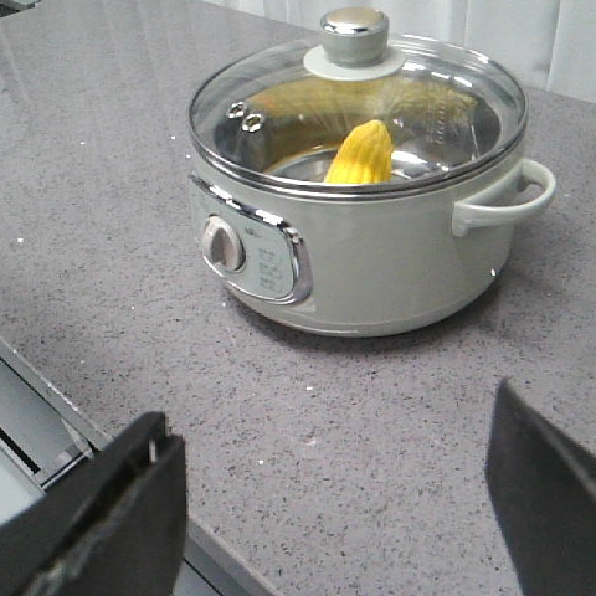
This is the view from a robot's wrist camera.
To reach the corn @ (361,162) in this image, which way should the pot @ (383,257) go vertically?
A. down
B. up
B. up
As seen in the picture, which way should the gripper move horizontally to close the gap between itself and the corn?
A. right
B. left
A. right
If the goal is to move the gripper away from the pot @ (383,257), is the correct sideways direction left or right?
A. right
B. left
B. left
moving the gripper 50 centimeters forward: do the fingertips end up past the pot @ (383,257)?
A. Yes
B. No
A. Yes
